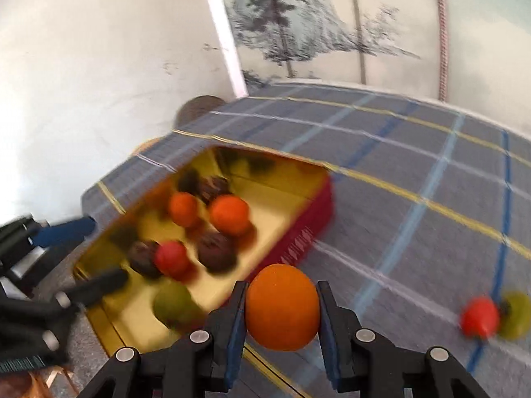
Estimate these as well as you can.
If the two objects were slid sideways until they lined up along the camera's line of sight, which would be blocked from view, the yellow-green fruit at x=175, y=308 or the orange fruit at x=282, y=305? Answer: the yellow-green fruit
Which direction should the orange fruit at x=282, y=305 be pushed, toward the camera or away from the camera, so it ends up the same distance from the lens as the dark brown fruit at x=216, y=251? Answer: away from the camera
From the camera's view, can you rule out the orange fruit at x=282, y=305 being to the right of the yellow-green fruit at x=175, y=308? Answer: no
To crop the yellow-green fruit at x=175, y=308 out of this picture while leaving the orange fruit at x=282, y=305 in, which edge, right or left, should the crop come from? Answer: left
